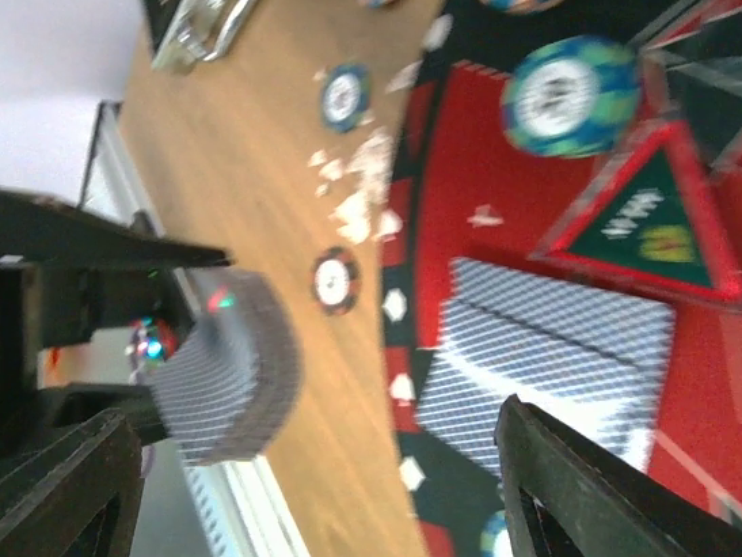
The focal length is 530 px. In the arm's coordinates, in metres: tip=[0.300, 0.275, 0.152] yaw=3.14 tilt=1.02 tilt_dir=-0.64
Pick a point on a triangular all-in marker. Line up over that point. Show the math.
Triangular all-in marker: at (645, 228)
Where the gripper would land: (637, 363)
Gap right in the picture ≈ 0.005 m
Gap up in the picture ≈ 0.045 m
Picture right, in the arm's axes = (cos(yaw), sin(yaw)) = (cos(3.14), sin(3.14)) = (-1.000, 0.002)
Picture up, in the arm's axes = (-sin(yaw), cos(yaw)) = (-0.002, -1.000)
Move = gap right * picture right + gap up * picture up = 0.005 * (-1.000, 0.002) + 0.045 * (-0.002, -1.000) = (-0.005, -0.045) m
Goal = tip + move = (0.300, 0.275) + (-0.005, -0.045) = (0.295, 0.230) m
Distance to move = sqrt((-0.005)^2 + (-0.045)^2) = 0.045 m
Already lined up (within 0.02 m)? 0.045 >= 0.02, so no
